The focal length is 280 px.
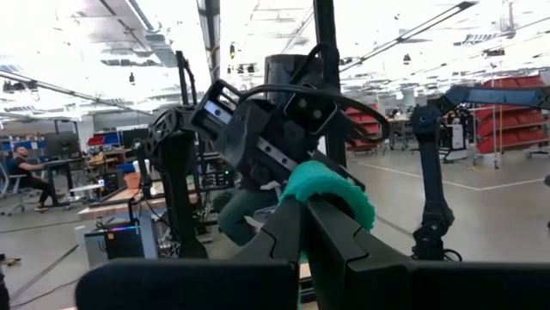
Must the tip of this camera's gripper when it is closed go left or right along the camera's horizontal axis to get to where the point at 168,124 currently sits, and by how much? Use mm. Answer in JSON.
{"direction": "left", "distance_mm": 215}

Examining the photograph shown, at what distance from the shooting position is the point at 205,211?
10.459 feet

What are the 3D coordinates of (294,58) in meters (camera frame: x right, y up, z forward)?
(0.021, 0.115, 0.324)

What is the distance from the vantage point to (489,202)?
3322 millimetres

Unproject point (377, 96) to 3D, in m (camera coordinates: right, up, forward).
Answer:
(1.894, 1.148, 5.212)

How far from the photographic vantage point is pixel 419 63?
16.203ft

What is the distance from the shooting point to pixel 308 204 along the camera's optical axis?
3.67 inches

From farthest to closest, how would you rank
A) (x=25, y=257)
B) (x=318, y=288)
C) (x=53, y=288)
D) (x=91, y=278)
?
(x=25, y=257) > (x=53, y=288) > (x=318, y=288) > (x=91, y=278)

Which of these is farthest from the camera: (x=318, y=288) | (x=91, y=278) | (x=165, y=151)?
(x=165, y=151)

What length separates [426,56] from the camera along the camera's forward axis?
490.1 cm

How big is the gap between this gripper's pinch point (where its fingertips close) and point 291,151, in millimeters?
167

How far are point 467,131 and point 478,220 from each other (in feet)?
9.909

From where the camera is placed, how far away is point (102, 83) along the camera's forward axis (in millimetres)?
4740

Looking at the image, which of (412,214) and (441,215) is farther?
(412,214)

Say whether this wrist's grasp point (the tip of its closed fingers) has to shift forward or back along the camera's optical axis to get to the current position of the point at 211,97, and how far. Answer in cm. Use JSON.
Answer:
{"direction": "forward", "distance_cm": 15.8}

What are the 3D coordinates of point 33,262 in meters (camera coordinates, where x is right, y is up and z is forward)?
(-2.533, -1.093, 2.876)

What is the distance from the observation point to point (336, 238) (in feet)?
0.230

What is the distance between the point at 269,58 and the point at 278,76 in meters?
0.027

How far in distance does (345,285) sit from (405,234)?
3.087 m

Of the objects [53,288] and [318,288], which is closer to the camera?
[318,288]

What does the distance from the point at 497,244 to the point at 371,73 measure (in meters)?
3.560

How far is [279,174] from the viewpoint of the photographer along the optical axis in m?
0.270

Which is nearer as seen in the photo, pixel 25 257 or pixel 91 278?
pixel 91 278

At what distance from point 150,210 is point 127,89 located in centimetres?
363.6

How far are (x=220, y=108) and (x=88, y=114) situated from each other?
5.773 meters

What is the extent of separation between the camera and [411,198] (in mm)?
3698

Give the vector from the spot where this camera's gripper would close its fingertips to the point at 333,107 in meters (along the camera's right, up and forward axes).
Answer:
(0.045, 0.067, 0.159)
